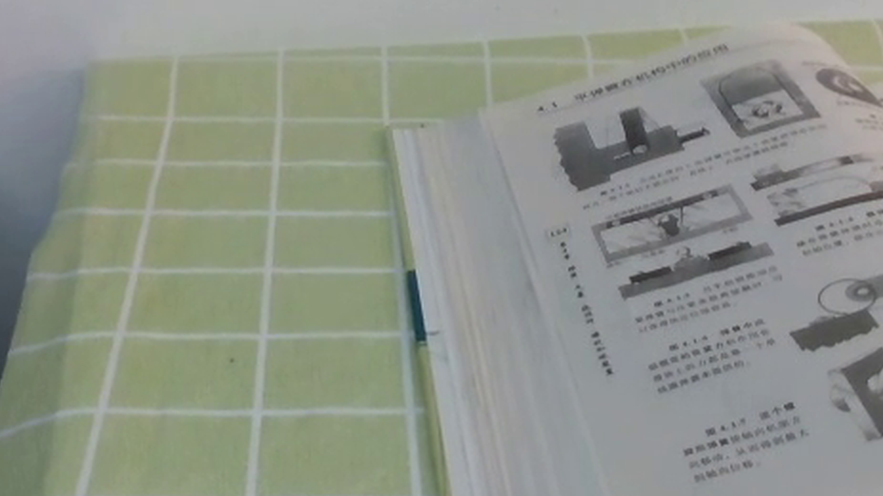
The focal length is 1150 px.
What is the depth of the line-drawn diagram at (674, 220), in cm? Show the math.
True size: about 5.4 cm
Endpoints: (599, 245), (741, 200)
Size in pixels = sqrt((741 - 599)^2 + (245 - 200)^2) = 149 px
Distance = focal length * true size / size in pixels = 1150 * 5.4 / 149 = 41.7 cm
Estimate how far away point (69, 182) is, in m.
0.515
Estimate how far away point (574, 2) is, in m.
0.616
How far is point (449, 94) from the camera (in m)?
0.580
